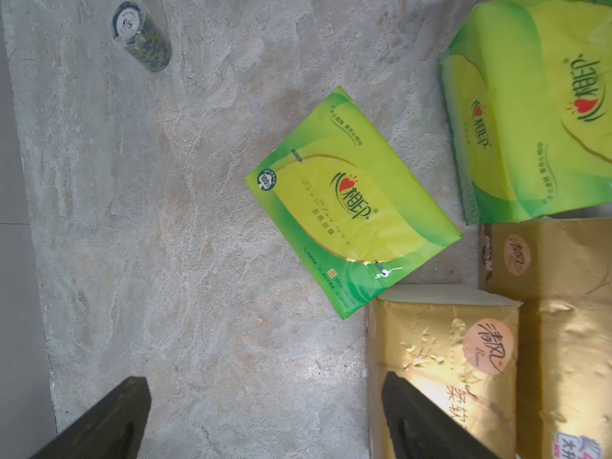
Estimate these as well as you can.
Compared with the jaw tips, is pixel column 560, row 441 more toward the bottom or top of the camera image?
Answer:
Bottom
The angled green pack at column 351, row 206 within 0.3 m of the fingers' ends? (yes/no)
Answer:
Yes
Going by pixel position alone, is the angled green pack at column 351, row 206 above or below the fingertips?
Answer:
Above
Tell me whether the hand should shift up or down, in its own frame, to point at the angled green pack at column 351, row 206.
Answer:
Up
